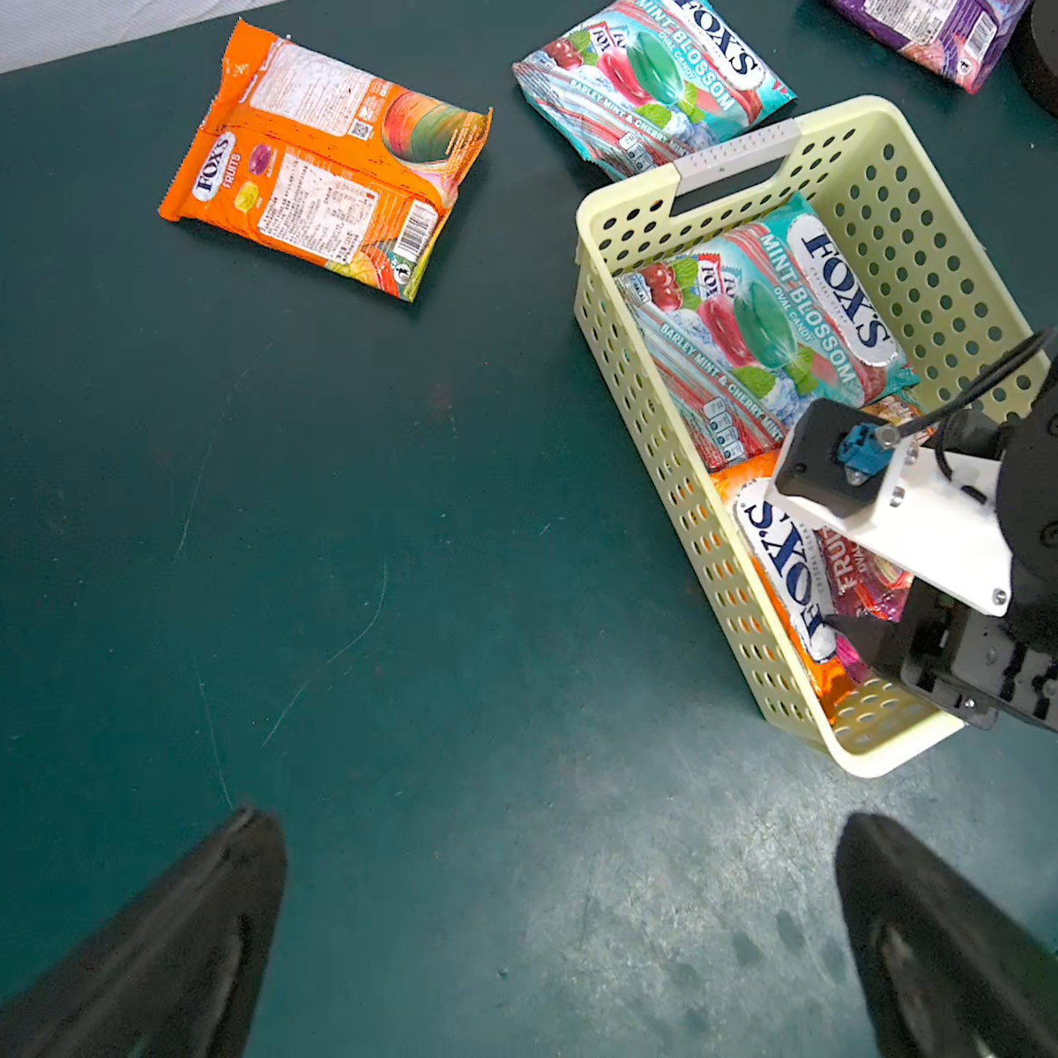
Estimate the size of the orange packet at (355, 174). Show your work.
Real span ≈ 16.3 cm
Edges: (204, 120), (450, 209)
Span in the image = √((450 − 204)² + (209 − 120)²) = 262 px
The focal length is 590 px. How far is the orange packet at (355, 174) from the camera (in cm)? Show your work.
Distance from the camera = focal length × real span ÷ span in the image = 590 × 16.3 ÷ 262 = 36.7 cm
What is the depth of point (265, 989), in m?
0.28
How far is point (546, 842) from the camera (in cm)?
31.2
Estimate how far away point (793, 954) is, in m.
0.32
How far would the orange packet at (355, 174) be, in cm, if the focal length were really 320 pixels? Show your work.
Distance from the camera = focal length × real span ÷ span in the image = 320 × 16.3 ÷ 262 = 19.9 cm
